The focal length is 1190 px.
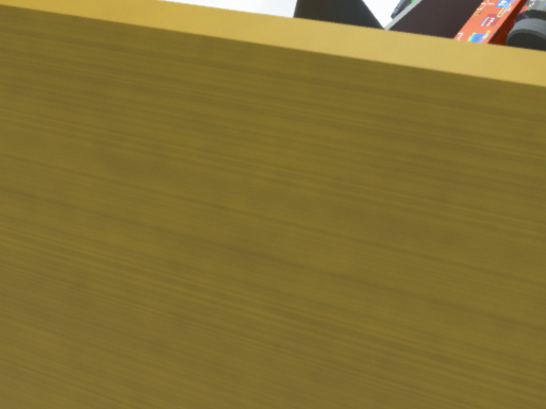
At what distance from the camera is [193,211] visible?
54.5 cm

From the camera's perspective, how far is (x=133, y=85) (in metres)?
0.51

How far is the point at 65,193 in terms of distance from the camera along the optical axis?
1.951 ft

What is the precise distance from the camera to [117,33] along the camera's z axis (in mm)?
494

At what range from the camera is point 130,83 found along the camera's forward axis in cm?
51.0

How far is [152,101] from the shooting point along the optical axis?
51.0cm

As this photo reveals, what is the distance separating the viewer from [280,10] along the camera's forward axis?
1.28 metres

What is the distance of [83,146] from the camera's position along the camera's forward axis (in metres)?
0.56

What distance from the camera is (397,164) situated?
0.45 metres
